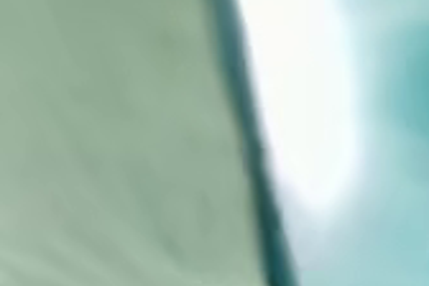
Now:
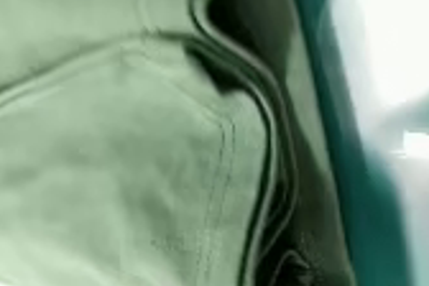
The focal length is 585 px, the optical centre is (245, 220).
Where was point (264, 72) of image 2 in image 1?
out of view
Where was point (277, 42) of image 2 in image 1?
out of view
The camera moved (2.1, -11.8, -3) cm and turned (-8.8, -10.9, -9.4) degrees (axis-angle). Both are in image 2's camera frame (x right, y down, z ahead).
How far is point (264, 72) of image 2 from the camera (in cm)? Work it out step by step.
Same point in image 1: out of view, so can't triangulate
Estimated depth ≈ 16.4 cm
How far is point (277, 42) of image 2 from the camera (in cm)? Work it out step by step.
Same point in image 1: out of view, so can't triangulate
Estimated depth ≈ 16.1 cm
